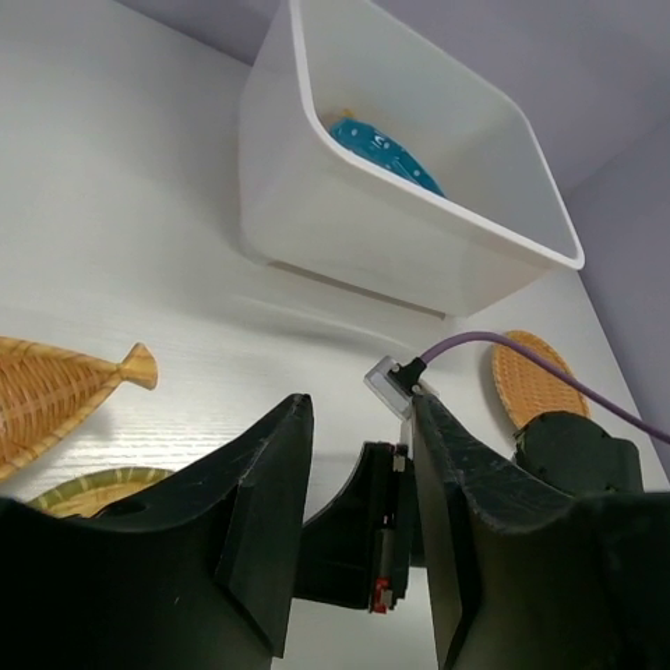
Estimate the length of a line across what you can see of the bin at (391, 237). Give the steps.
Physical size: about 36.5 cm
Edges: (240, 107), (564, 206)
Size in pixels = sqrt((564 - 240)^2 + (206 - 107)^2) = 339 px
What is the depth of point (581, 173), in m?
1.01
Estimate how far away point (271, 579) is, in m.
0.10
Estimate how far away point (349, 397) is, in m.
0.50
